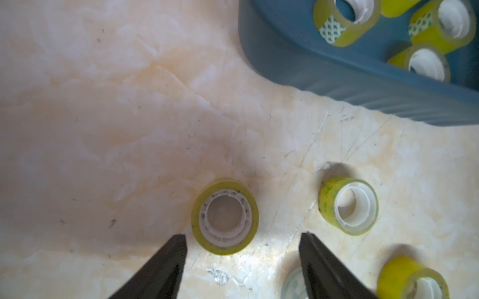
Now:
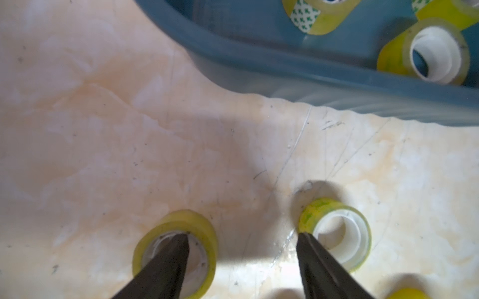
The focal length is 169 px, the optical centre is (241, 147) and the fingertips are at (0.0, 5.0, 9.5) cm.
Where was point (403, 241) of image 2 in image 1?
[399, 216]
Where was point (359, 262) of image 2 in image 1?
[368, 225]
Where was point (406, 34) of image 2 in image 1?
[406, 52]
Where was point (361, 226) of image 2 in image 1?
[371, 197]
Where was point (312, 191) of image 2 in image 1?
[331, 170]
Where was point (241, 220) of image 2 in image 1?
[273, 190]
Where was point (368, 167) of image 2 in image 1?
[373, 155]
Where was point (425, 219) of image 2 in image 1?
[416, 200]
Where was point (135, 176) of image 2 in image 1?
[188, 146]
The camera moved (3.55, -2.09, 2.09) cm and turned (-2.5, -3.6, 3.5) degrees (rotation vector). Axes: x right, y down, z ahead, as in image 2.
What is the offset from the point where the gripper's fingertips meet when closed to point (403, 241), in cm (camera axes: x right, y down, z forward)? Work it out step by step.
In image 1: (399, 216)
Lens distortion: small
Corrected for the turn = (399, 216) rotated by (2.5, 3.6, -3.5) degrees = (421, 201)
Shift in y = 201 − 241 = -40 px
Pixels from centre = 201 − 147 = 54 px
Depth = (focal length × move down − pixels from centre × move ahead) / shift = (169 × (-2.09) − 54 × 2.09) / (-40) = (-353.21 − 112.86) / (-40) = -466.07 / (-40) = 11.7 cm
Right of the camera ≈ 11.2 cm
Down from the camera ≈ 6.1 cm
Offset = (right, down, depth) − fingertips = (11.2, 6.1, 11.7) − (0.0, 5.0, 9.5) = (11.2, 1.1, 2.2) cm
Between the fingers? no
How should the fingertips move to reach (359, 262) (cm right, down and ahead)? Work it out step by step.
In image 1: (368, 225)
Lens distortion: small
Corrected for the turn = (368, 225) rotated by (2.5, 3.6, -3.5) degrees = (387, 212)
Shift in y = 212 − 262 = -50 px
Pixels from centre = 212 − 147 = 65 px
Depth = (focal length × move down − pixels from centre × move ahead) / shift = (169 × (-2.09) − 65 × 2.09) / (-50) = (-353.21 − 135.85) / (-50) = -489.06 / (-50) = 9.8 cm
Right of the camera ≈ 6.8 cm
Down from the camera ≈ 6.3 cm
Offset = (right, down, depth) − fingertips = (6.8, 6.3, 9.8) − (0.0, 5.0, 9.5) = (6.8, 1.3, 0.3) cm
Between the fingers? no
